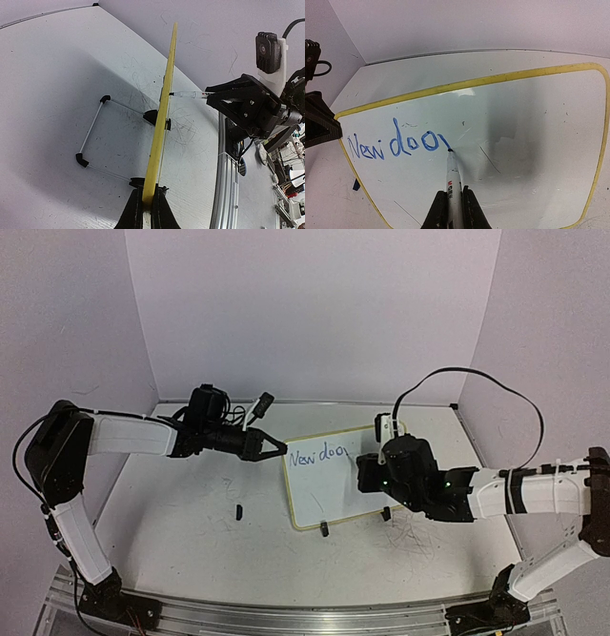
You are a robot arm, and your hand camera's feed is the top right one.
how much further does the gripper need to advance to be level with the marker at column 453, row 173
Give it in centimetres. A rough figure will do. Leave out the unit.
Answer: 2
